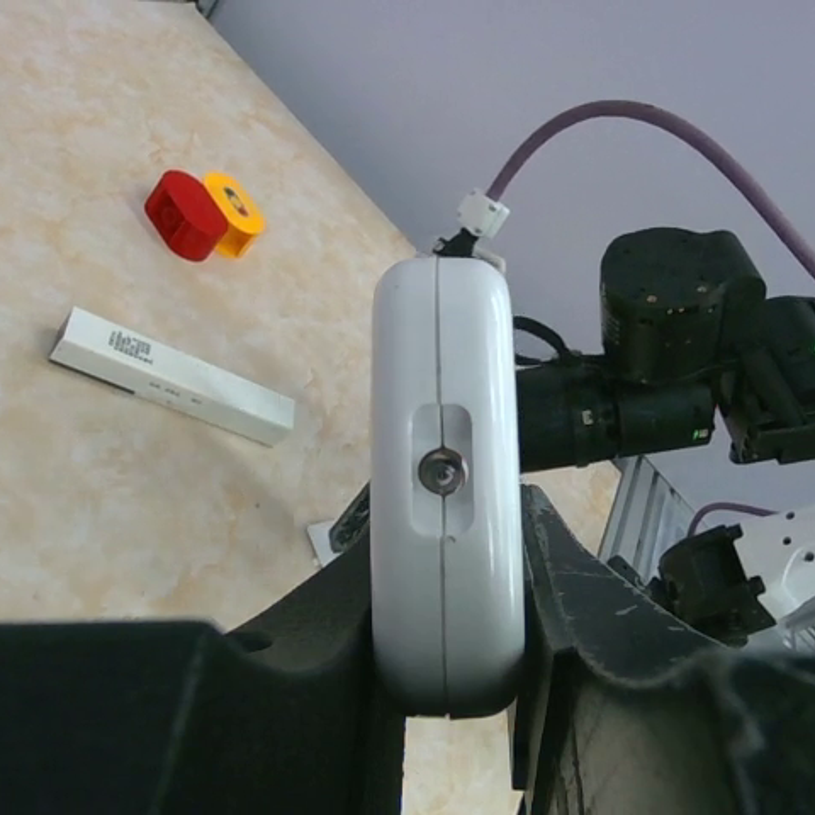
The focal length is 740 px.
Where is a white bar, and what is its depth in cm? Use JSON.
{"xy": [104, 348], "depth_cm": 43.0}
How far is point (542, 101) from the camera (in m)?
0.772
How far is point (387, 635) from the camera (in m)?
0.084
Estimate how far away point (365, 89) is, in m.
0.828
